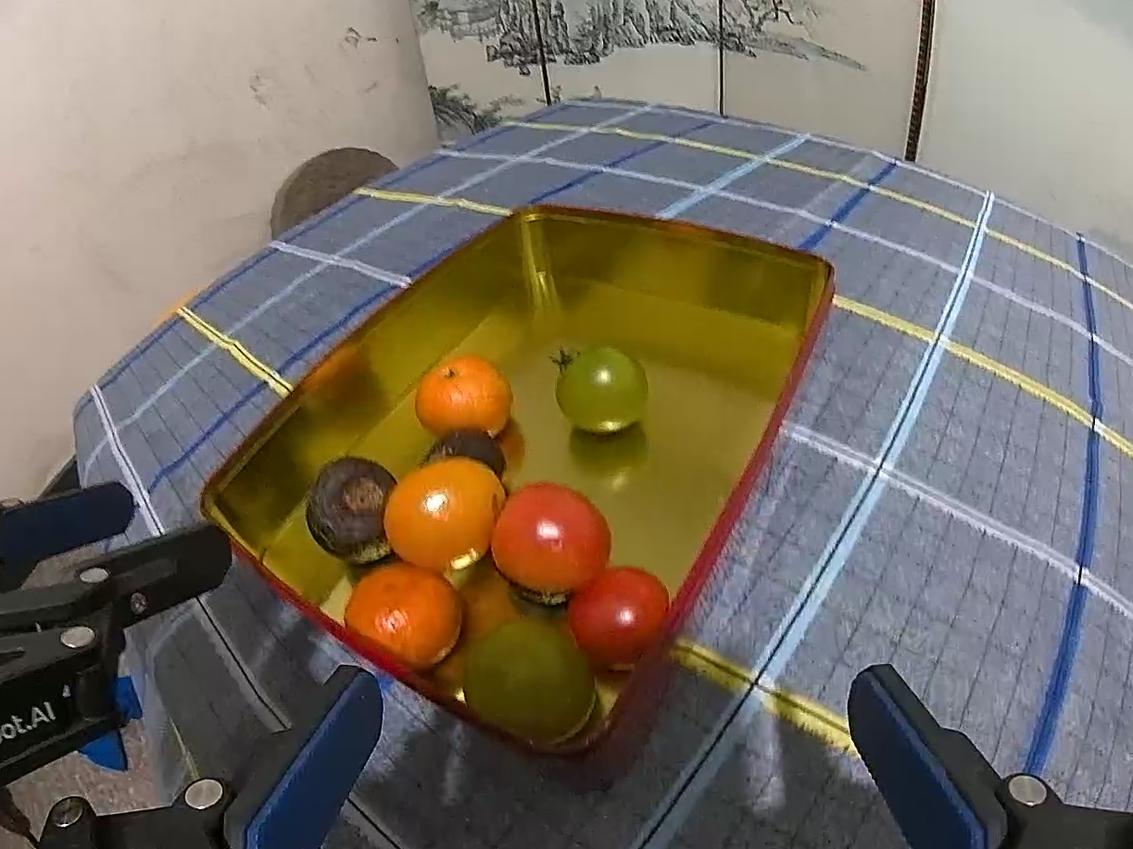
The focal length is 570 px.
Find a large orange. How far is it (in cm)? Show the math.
Position in the image: (441, 510)
Edge pixels: (423, 567), (460, 458)
Size in pixels = √((460 - 423)² + (567 - 458)²) = 115 px
Real size ≈ 3.6 cm
Depth = focal length × real size / size in pixels = 570 × 3.6 / 115 = 17.8 cm
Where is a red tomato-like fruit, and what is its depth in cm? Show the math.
Position in the image: (549, 543)
Edge pixels: (506, 504), (593, 578)
Size in pixels = √((593 - 506)² + (578 - 504)²) = 114 px
Real size ≈ 3.3 cm
Depth = focal length × real size / size in pixels = 570 × 3.3 / 114 = 16.5 cm
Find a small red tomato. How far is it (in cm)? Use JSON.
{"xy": [616, 619], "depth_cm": 16.0}
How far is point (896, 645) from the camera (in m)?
0.173
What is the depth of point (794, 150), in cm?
46.2
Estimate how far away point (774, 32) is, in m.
0.742
